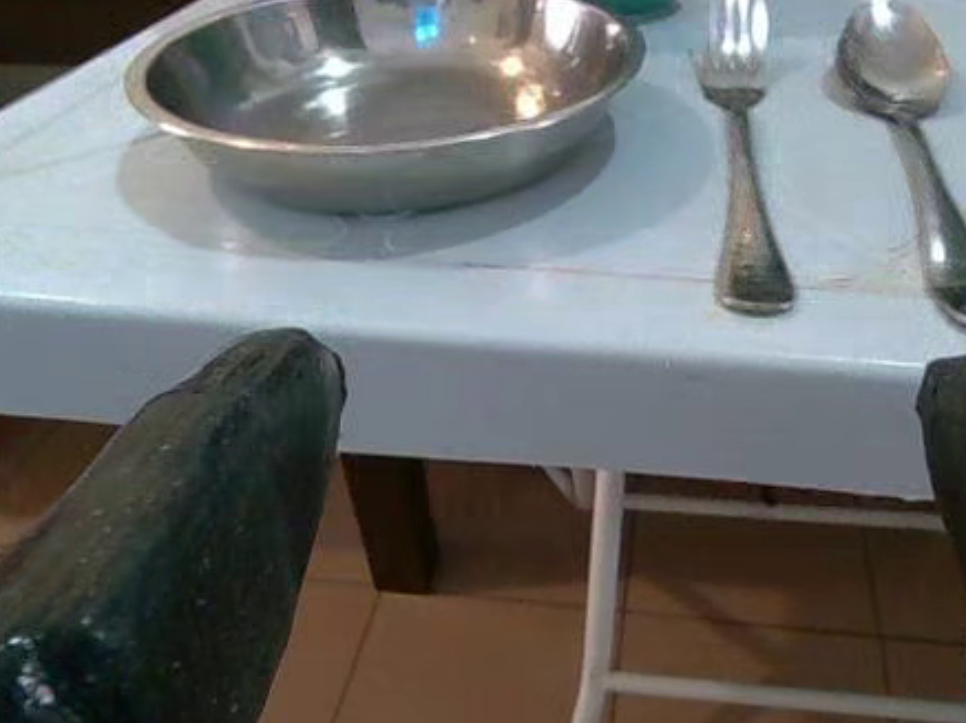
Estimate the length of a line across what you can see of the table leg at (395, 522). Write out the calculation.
True size ≈ 7.3 cm
Edge pixels: (362, 528), (430, 517)
Apparent size = √((430 - 362)² + (528 - 517)²) = 69 px
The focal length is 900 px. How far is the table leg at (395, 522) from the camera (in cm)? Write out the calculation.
Distance from the camera = focal length × true size / apparent size = 900 × 7.3 / 69 = 95.2 cm
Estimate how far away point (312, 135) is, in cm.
30.4
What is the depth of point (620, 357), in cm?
20.2
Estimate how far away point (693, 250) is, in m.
0.240
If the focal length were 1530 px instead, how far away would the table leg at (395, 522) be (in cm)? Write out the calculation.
Distance from the camera = focal length × true size / apparent size = 1530 × 7.3 / 69 = 161.9 cm
